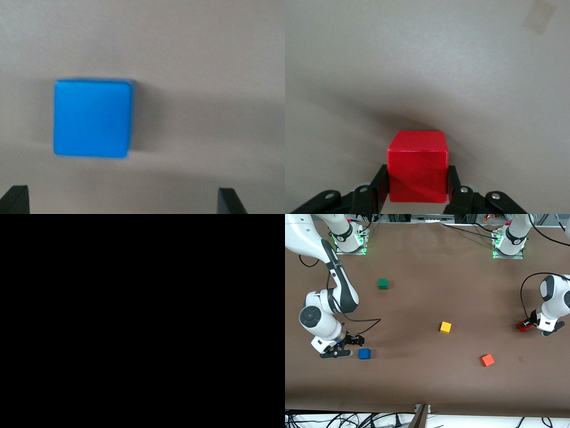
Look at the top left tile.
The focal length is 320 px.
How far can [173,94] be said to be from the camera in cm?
25.4

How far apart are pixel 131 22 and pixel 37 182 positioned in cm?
14.9

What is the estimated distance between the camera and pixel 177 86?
0.253 metres

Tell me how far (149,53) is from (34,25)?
0.093 metres

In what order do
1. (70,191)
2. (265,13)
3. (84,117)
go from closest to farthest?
(84,117), (265,13), (70,191)

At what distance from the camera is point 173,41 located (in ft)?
0.814

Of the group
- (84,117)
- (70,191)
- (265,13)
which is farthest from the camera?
(70,191)

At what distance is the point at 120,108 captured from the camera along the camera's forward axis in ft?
0.676

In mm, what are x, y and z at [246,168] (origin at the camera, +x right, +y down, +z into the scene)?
(83, 49, 262)

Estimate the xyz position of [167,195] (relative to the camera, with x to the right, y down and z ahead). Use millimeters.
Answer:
(20, 71, 267)

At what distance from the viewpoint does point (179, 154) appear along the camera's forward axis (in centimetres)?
26.1

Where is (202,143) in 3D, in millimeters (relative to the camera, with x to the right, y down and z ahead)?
(48, 29, 260)

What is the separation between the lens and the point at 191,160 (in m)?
0.262

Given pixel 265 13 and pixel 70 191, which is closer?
pixel 265 13

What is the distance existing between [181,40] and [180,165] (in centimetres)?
9.9

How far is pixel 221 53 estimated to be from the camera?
249 mm

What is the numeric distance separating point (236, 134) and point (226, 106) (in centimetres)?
2.4

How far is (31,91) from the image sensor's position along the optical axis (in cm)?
25.7

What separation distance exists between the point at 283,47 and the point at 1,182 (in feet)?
0.822

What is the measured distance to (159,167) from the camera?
10.37 inches

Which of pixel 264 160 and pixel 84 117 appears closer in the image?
pixel 84 117
